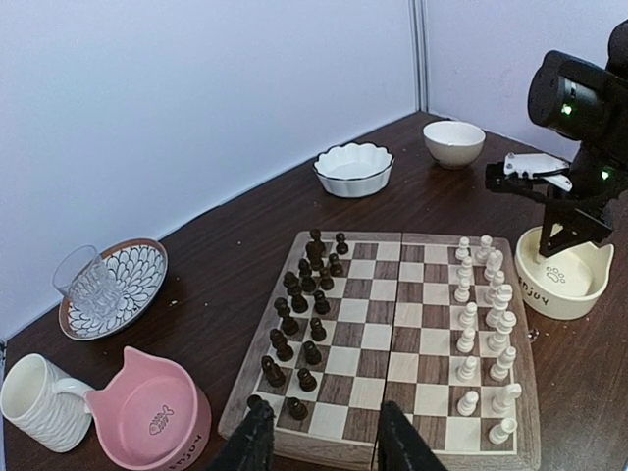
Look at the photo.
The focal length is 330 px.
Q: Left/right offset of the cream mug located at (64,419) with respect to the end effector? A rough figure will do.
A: 29 cm left.
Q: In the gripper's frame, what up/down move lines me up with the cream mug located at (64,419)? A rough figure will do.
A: 19 cm down.
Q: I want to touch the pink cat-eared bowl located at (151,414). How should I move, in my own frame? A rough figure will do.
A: 19 cm left, then 20 cm down, then 13 cm forward.
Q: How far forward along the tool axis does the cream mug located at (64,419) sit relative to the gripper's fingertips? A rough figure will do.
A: Roughly 9 cm.
